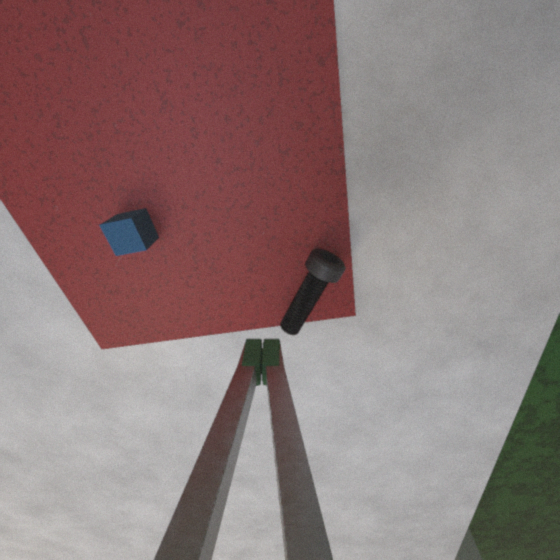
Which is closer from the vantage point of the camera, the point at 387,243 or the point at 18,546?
the point at 387,243

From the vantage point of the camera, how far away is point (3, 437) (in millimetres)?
319

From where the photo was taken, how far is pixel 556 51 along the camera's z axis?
140mm

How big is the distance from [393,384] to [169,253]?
0.221m

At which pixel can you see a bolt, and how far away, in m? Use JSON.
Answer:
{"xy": [312, 288], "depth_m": 0.187}

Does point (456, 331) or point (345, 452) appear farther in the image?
point (345, 452)

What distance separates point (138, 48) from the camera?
5.57 inches

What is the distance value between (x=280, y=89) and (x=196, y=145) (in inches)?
2.14

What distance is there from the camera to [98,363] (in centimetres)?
25.6

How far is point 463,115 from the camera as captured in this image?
0.505 ft

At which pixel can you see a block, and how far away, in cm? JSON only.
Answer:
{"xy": [130, 232], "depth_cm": 16.9}

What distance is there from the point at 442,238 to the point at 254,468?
32.2cm

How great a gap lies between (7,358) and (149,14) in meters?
0.291

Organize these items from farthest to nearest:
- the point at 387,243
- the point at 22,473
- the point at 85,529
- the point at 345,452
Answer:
the point at 85,529 > the point at 22,473 > the point at 345,452 > the point at 387,243

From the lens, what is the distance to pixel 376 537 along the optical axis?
43.1 cm

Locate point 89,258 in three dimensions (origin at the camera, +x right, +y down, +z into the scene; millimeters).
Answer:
(-133, -15, 201)

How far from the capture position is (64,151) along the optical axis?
0.545ft

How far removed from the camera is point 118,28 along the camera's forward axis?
0.138m

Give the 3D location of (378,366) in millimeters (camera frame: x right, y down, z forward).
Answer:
(85, 75, 250)
